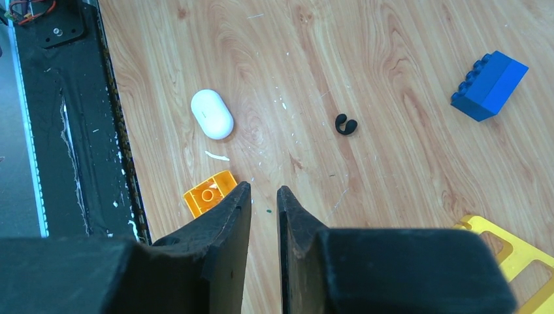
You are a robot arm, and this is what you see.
To center the gripper on the blue block seen at column 479, row 98, go left or right?
=> Right.
Exercise: find the lateral displacement from the fingertips to the black earbud seen at column 351, row 125. (Unit: inches)
=> Right by 3.8 inches.
Along the gripper's axis, how far is the blue block seen at column 479, row 98 ahead of the jaws in inches?
=> Approximately 6.3 inches.
